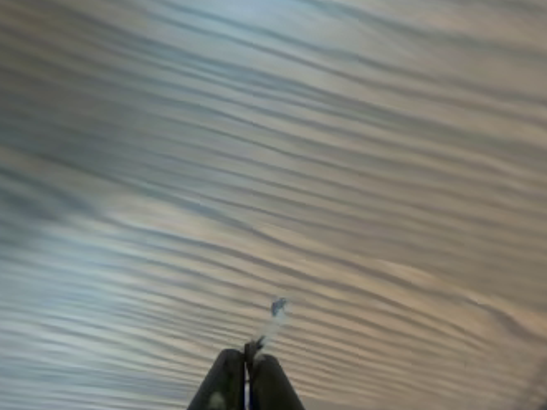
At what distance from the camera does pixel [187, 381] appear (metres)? About 0.204 m.
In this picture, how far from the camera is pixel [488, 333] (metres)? About 0.249 m.
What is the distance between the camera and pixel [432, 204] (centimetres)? About 19.7 cm.
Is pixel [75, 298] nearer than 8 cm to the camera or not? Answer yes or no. No.
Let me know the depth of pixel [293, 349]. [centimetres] About 21.3 cm.
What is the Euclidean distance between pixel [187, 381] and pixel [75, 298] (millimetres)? About 59 mm.
